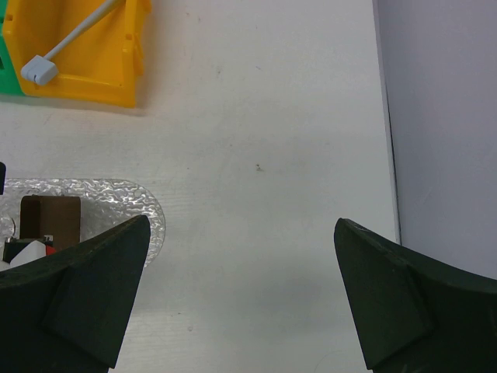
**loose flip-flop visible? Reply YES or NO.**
NO.

**Give the pixel coordinates of the orange bin.**
<117, 86>

